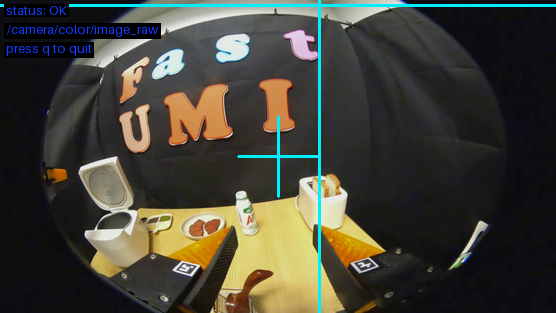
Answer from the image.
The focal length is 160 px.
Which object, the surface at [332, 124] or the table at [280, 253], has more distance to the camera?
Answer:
the surface at [332, 124]
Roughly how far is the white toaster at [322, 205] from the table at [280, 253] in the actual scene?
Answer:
21.3 centimeters
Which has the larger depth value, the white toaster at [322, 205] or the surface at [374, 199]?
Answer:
the surface at [374, 199]
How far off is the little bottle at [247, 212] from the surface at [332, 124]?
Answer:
65.6 centimeters
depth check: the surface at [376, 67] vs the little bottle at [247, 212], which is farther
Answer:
the surface at [376, 67]
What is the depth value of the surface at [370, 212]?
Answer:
79.8 centimeters
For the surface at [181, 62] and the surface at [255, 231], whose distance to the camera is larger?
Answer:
the surface at [181, 62]
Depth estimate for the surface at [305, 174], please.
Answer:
85.7 centimeters
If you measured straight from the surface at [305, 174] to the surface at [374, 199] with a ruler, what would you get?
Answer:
46.7 centimeters
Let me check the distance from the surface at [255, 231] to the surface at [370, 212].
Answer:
72.4 centimeters
